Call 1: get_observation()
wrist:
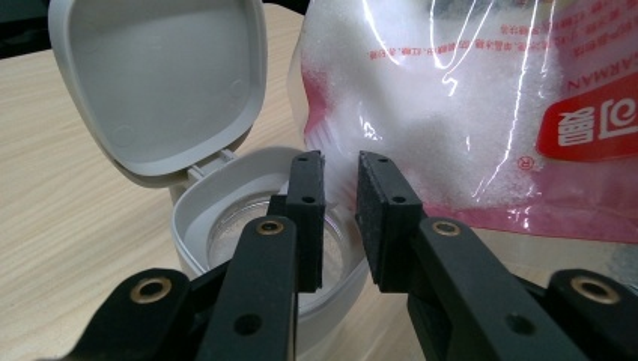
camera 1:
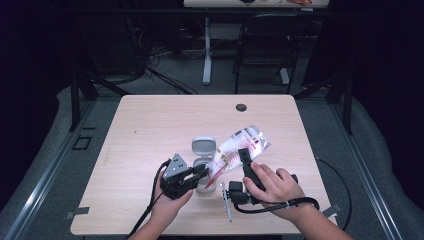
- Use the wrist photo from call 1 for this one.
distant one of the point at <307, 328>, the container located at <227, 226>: The container located at <227, 226>
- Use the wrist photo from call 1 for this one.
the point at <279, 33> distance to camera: 51.1 cm
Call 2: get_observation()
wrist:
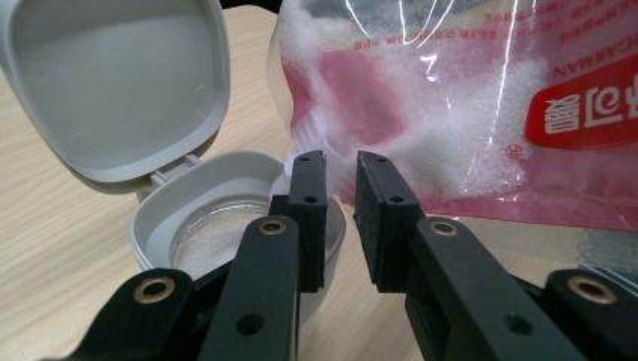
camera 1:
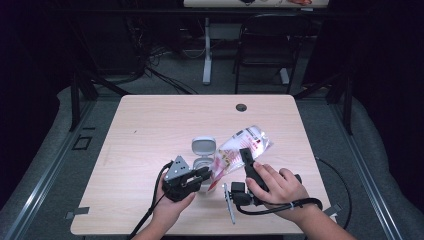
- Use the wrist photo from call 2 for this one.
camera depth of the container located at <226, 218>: 16.0 cm
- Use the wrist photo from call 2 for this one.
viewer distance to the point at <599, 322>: 5.3 cm
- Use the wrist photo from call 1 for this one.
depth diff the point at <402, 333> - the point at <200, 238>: 7.0 cm
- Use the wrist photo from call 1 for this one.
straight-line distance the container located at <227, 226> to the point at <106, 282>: 11.6 cm
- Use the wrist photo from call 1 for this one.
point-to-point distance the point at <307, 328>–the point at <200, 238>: 5.8 cm
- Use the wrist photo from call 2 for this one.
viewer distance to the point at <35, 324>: 18.6 cm
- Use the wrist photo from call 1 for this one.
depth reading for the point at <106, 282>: 20.5 cm
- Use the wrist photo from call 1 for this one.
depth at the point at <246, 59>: 14.5 cm
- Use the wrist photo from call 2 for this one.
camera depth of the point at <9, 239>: 21.9 cm
